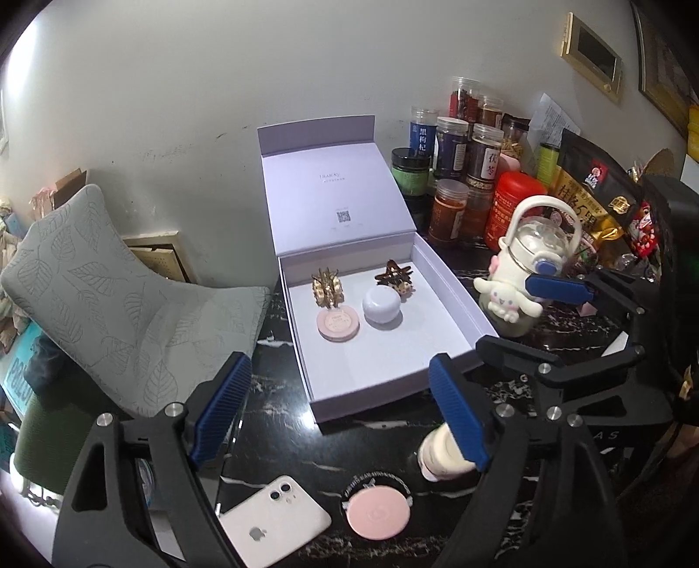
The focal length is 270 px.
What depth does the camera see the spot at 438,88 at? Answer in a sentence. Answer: The spot at 438,88 sits 0.425 metres from the camera.
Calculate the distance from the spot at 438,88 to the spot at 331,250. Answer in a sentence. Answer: The distance from the spot at 438,88 to the spot at 331,250 is 0.412 metres.
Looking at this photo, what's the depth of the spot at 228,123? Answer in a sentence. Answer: Along the camera's viewing axis, the spot at 228,123 is 0.512 metres out.
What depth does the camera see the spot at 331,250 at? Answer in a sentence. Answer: Along the camera's viewing axis, the spot at 331,250 is 0.396 metres out.
